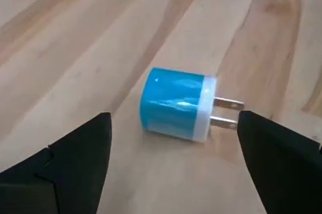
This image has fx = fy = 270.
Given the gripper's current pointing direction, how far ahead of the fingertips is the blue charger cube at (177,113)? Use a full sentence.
The forward offset of the blue charger cube at (177,113) from the gripper's fingertips along the tool axis is 1.9 cm.
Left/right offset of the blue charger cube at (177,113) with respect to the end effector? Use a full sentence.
To be in line with the blue charger cube at (177,113), the fingertips should slide 0.1 cm left.
